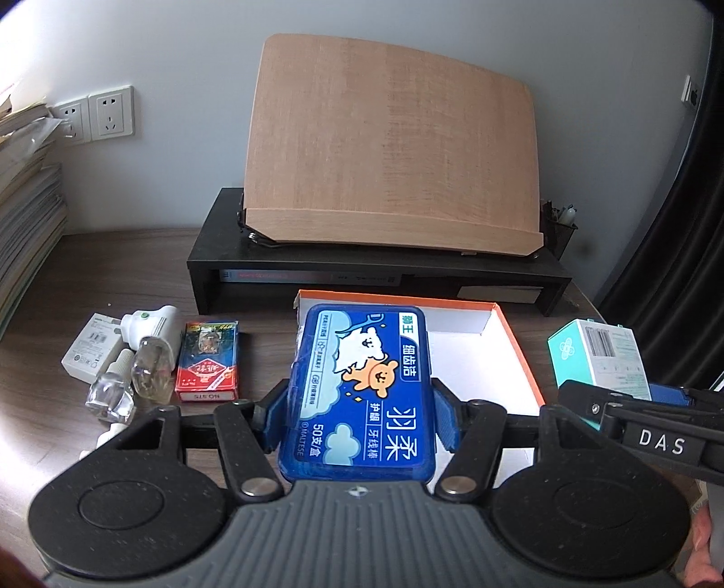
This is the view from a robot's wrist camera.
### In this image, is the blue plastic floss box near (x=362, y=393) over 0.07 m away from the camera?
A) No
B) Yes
B

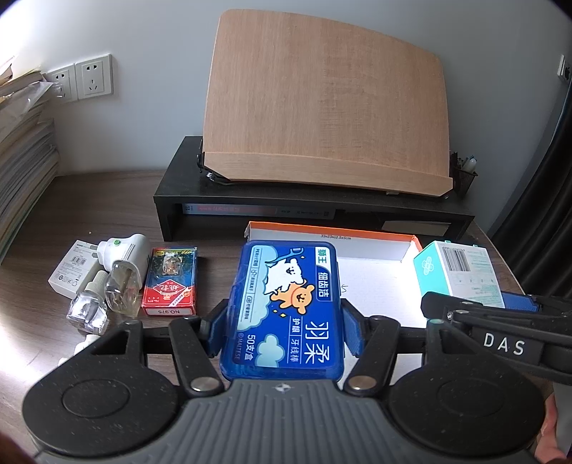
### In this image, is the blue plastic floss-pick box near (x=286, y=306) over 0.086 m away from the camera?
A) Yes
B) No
A

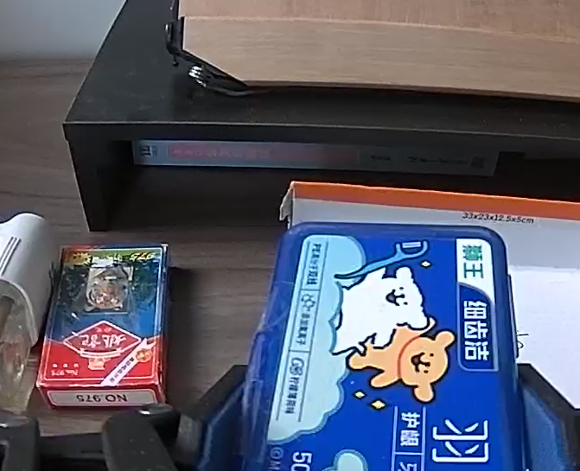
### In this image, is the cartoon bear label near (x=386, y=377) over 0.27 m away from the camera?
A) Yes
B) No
B

